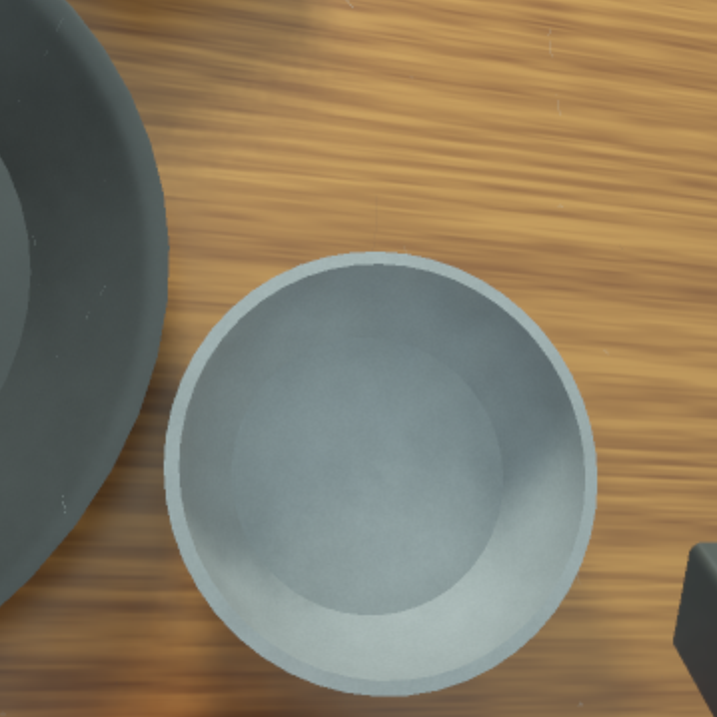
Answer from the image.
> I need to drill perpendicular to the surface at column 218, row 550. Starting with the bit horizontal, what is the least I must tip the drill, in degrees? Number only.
33
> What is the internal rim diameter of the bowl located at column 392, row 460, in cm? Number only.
10
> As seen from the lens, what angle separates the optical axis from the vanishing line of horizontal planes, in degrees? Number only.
72
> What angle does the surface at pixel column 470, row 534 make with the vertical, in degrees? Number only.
90
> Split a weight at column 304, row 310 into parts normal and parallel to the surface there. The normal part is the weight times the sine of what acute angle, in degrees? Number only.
32
